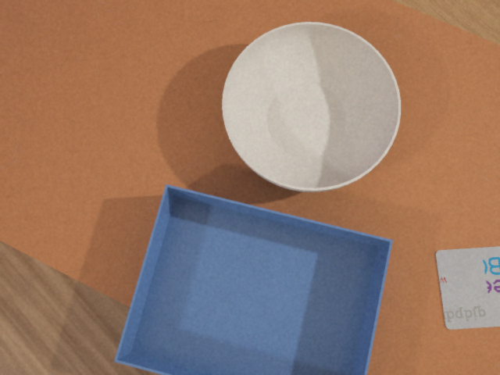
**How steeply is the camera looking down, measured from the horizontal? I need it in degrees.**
78

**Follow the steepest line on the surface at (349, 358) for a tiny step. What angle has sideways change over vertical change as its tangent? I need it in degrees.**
90

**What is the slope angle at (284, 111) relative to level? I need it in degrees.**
0

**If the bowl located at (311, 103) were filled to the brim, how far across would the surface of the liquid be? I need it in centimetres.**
11.8

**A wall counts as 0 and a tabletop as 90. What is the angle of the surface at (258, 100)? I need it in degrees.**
65

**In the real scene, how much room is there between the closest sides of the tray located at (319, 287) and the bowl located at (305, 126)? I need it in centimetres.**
1.7

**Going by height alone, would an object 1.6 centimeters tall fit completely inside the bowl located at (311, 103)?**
Yes.

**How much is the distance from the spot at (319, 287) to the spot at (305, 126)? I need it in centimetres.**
11.8

